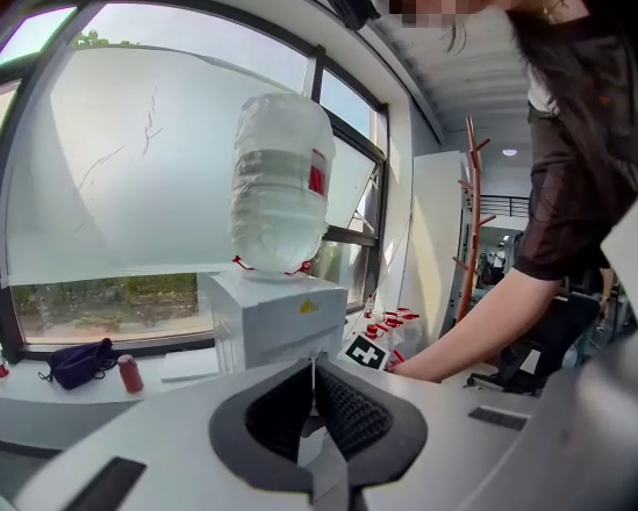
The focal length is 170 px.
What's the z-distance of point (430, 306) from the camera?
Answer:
Roughly 50.6 inches.
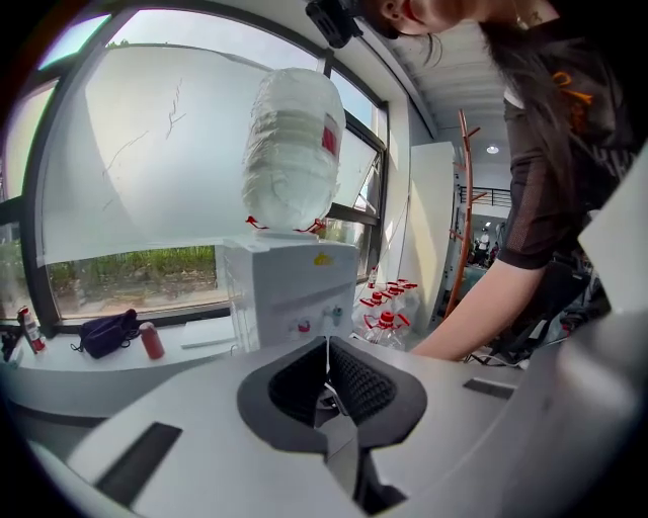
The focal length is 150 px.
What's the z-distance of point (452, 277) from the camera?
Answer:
Roughly 61.6 inches.
